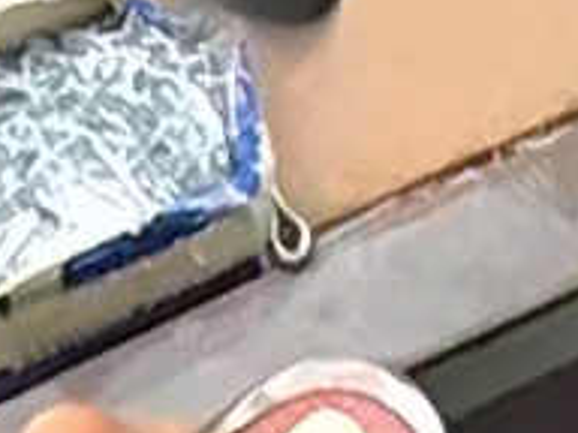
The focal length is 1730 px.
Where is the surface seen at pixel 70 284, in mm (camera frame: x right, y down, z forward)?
(-46, 15, 378)

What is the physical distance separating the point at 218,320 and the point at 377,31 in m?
0.083

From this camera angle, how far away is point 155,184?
0.403 meters

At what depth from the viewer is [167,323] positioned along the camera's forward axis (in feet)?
1.318

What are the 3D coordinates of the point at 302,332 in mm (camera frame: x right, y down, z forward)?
(3, 27, 398)

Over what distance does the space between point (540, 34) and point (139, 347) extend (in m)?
0.124

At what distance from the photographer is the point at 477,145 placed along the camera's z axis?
16.44 inches

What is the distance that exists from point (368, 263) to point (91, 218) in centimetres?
6.4

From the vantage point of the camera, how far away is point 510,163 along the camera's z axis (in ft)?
1.346

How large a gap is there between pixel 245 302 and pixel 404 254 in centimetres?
3.8

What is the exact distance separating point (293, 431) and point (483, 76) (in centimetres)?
12.8

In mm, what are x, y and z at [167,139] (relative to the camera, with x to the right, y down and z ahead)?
(-28, -18, 406)

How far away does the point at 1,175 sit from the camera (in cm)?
41.5

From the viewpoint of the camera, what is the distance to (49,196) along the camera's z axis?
410 mm

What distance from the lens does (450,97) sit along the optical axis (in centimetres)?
42.2

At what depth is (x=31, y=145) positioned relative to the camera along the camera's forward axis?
41.6 cm

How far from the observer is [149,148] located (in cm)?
40.7
